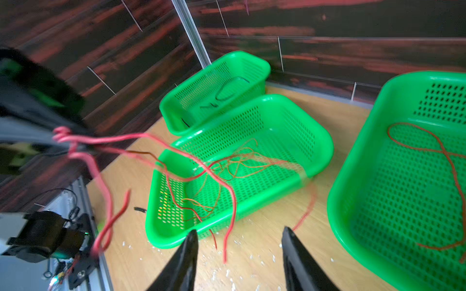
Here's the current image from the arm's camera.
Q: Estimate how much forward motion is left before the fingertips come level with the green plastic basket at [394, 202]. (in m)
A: 0.151
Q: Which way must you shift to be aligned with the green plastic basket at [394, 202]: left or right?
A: right
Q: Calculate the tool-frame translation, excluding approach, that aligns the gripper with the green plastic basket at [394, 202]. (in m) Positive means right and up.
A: 0.283, -0.133
